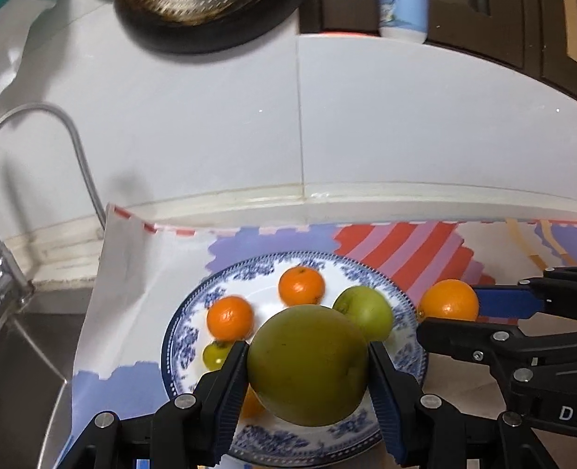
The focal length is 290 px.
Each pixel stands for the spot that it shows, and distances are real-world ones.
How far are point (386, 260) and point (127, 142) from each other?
1.148 ft

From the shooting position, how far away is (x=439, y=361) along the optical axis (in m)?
0.189

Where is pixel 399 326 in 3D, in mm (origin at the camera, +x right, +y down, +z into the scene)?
(92, 75, 216)

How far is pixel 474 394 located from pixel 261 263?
0.784ft

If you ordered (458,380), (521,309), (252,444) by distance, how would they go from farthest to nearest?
(458,380), (252,444), (521,309)

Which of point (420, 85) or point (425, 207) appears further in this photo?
point (425, 207)

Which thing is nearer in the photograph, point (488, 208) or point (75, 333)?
point (75, 333)

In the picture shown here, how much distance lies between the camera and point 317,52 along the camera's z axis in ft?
0.873

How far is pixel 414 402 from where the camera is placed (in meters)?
0.068

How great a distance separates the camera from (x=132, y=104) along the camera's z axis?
0.287 metres

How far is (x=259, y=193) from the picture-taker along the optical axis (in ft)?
1.171

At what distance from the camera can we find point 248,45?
0.857 ft

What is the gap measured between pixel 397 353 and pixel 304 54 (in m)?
0.305

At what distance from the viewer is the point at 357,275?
0.900ft

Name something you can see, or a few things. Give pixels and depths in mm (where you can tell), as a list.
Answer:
- large green-yellow fruit (308, 366): 83 mm
- blue-and-white plate (184, 325): 232 mm
- dark strainer pan (203, 0)

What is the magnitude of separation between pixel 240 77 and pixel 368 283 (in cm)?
25.8

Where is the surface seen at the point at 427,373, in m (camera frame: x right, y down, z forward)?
(0.107, 0.105, 0.182)

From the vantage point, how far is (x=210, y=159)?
1.090 feet
